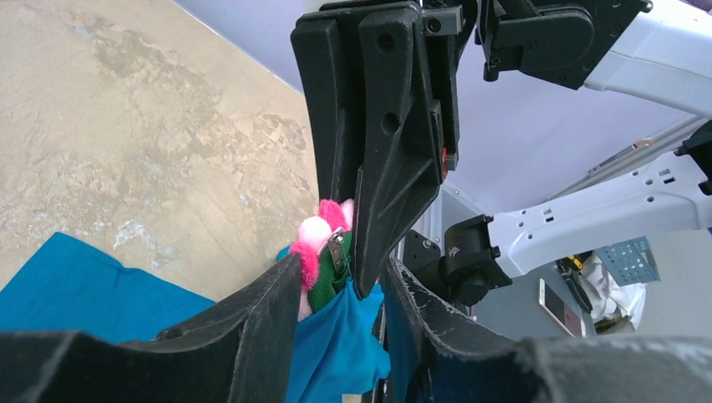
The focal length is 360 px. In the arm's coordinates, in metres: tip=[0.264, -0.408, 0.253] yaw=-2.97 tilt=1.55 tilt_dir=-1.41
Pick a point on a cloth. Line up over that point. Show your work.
Cloth: pixel (72, 291)
Going straight down, the gripper lands at: (325, 276)
Gap right in the picture ~ -0.105 m
Gap up in the picture ~ 0.052 m, ignoring height (the point only appears below the landing spot because of the viewpoint)
Picture right, in the arm's axes = (cos(yaw), sin(yaw)) = (cos(-2.97), sin(-2.97)) = (-0.985, -0.171)
Picture up, in the arm's axes = (-sin(yaw), cos(yaw)) = (0.171, -0.985)
Move = gap right * picture right + gap up * picture up = -0.105 * (-0.985, -0.171) + 0.052 * (0.171, -0.985) = (0.112, -0.033) m
Goal = tip + move = (0.264, -0.408) + (0.112, -0.033) = (0.376, -0.441) m
Distance to move = sqrt(0.112**2 + (-0.033)**2) = 0.117 m
Lined up already (within 0.02 m)? 0.117 >= 0.02, so no
